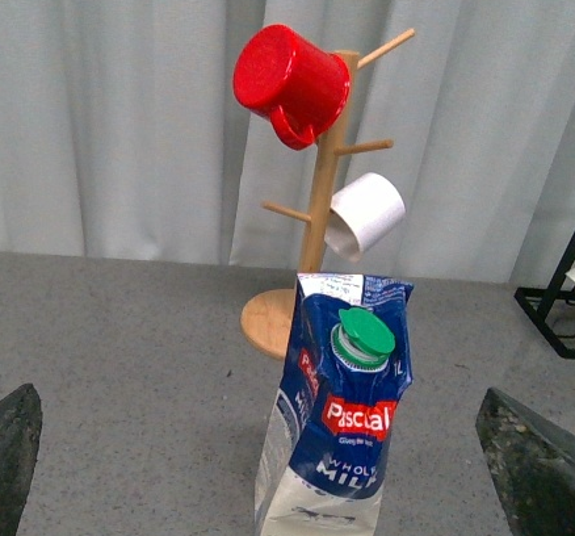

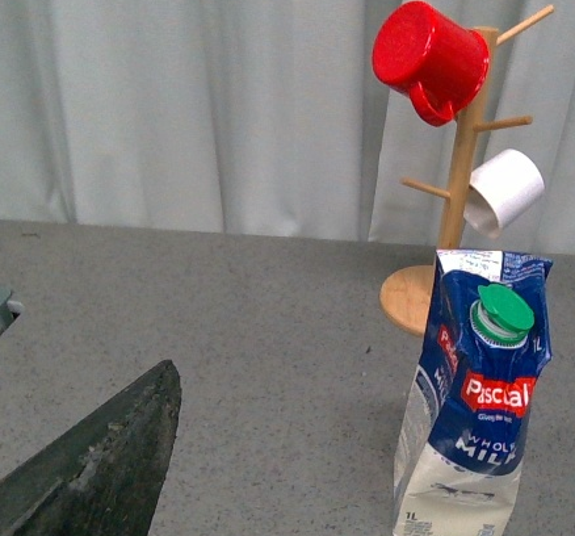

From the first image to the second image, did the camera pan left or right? Left
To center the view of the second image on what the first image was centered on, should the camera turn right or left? Right
